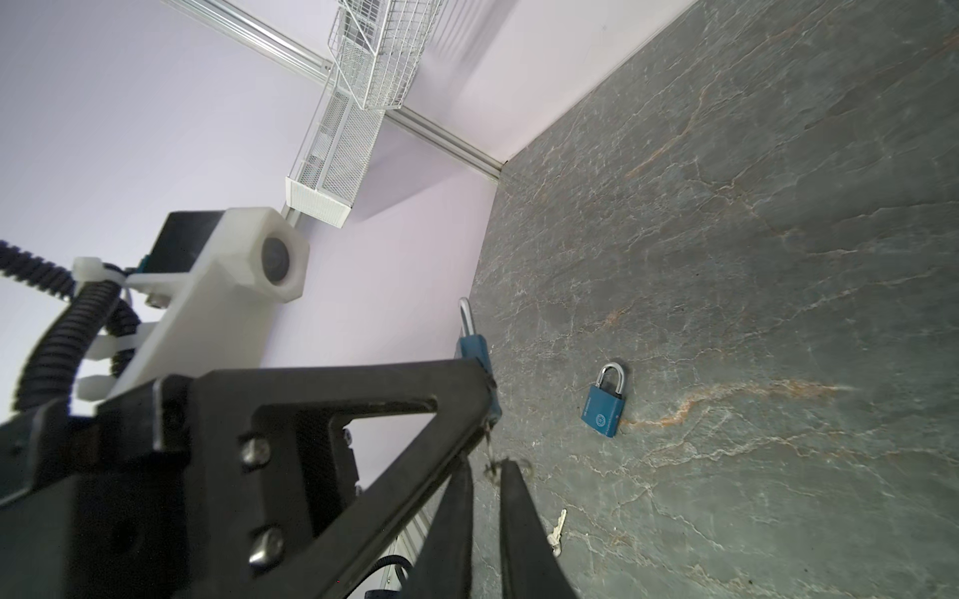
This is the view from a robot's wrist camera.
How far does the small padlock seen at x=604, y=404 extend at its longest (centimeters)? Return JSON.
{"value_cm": 6.4}
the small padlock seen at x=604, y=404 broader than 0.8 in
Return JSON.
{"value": true}
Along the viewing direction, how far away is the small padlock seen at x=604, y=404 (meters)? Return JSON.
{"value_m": 0.319}
